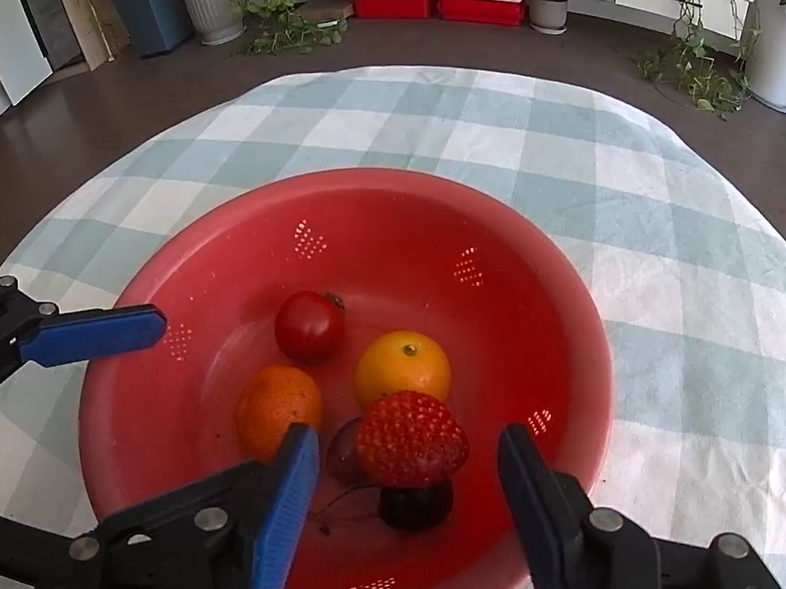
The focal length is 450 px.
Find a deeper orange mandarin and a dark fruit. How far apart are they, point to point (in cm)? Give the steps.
Deeper orange mandarin: pixel (276, 409), depth ≈ 16.5 cm
Dark fruit: pixel (416, 505), depth ≈ 15.0 cm
Gap in the image plane ≈ 6.2 cm
Depth gap = 16.5 − 15.0 = 1.5 cm
Distance = √(gap in the image plane² + depth gap²) = √(6.2² + 1.5²) = 6.4 cm
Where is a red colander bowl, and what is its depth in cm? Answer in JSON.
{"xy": [552, 324], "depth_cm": 15.7}
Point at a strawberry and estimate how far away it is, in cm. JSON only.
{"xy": [412, 450], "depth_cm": 12.8}
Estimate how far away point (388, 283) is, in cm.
22.1
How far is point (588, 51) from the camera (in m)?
1.421
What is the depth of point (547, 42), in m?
1.470
